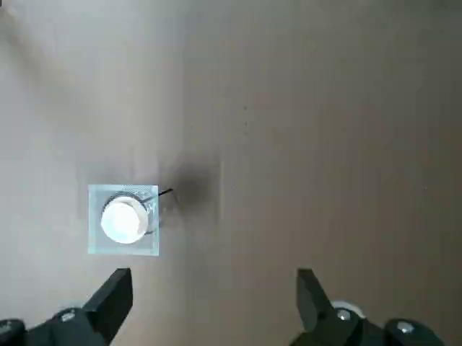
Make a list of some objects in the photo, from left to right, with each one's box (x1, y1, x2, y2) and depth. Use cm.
clear square plastic box: [88, 185, 160, 256], 49.3 cm
white round knob: [100, 196, 149, 244], 47.4 cm

